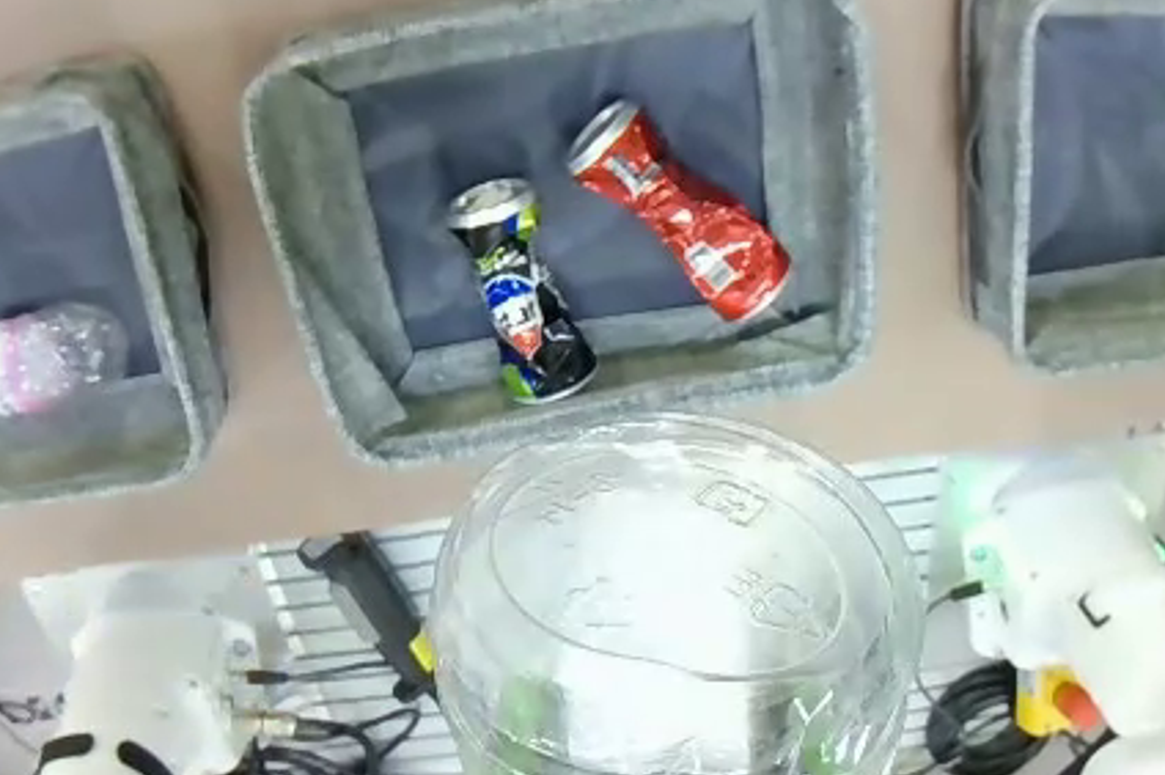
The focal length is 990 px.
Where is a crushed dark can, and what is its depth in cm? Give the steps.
Pixel: (545, 353)
Edge pixels: (480, 183), (559, 397)
Size in the image = √((559 - 480)² + (397 - 183)²) = 228 px
Physical size ≈ 12.0 cm
Depth = focal length × physical size / size in the image = 990 × 12.0 / 228 = 52.1 cm
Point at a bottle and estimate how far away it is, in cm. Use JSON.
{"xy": [26, 364], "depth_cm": 49.4}
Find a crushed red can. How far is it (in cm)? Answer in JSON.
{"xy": [734, 262], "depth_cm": 50.4}
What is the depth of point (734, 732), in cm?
9.4
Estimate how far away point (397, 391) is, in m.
0.560
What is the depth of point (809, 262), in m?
0.542
